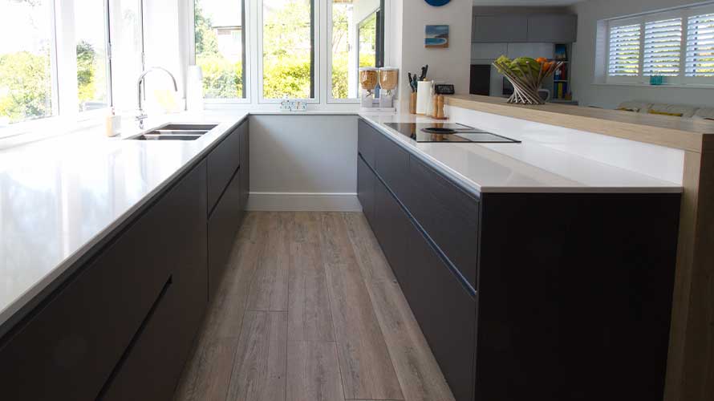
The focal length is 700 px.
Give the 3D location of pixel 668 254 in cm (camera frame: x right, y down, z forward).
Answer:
(85, 15, 189)

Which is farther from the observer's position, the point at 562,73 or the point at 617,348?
the point at 562,73

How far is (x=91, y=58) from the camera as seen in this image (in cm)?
402

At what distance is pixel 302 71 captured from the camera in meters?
6.07

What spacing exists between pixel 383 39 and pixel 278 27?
0.91 meters

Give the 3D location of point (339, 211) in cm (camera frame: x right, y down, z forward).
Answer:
(-15, 9, 602)

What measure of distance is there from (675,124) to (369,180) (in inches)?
118

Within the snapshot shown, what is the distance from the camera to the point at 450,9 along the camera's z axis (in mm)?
5277

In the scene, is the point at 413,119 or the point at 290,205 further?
the point at 290,205

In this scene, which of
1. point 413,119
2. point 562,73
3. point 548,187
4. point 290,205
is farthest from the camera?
point 562,73

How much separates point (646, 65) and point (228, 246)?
263 inches

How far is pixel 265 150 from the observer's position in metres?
5.90

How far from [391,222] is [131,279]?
226 centimetres

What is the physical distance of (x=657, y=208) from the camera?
1.88m

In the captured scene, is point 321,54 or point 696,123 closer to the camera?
point 696,123

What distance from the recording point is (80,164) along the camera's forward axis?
7.92 feet

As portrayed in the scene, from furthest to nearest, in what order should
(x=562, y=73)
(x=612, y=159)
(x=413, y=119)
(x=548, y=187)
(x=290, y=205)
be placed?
(x=562, y=73)
(x=290, y=205)
(x=413, y=119)
(x=612, y=159)
(x=548, y=187)

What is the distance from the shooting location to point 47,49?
11.0 ft

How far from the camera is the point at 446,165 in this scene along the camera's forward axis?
235 centimetres

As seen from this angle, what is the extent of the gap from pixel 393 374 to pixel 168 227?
1087mm

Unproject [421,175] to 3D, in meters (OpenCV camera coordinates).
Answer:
(0.26, -0.10, 2.80)

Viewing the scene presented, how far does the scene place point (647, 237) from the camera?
188 centimetres

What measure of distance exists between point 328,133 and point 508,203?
4109 millimetres
